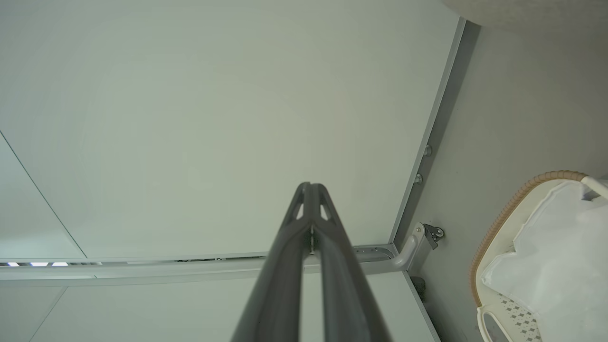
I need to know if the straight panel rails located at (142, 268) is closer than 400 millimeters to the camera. no
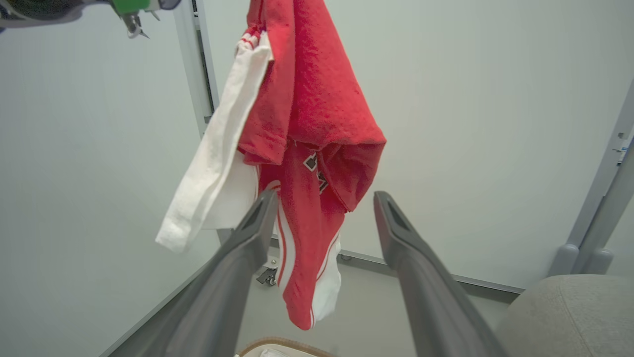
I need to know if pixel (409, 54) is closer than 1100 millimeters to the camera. yes
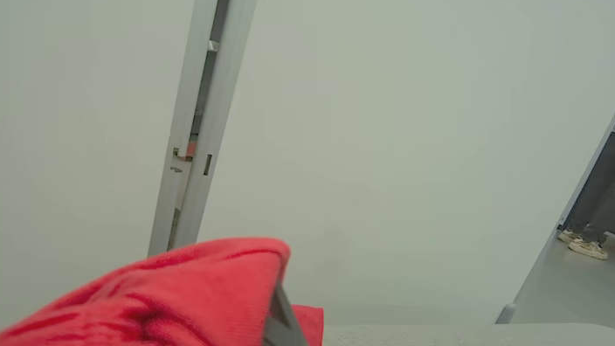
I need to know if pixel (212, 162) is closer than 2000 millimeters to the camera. yes
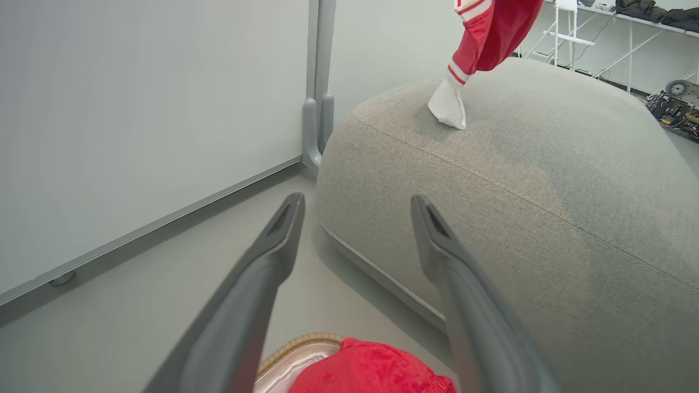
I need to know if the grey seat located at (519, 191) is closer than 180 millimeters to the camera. no
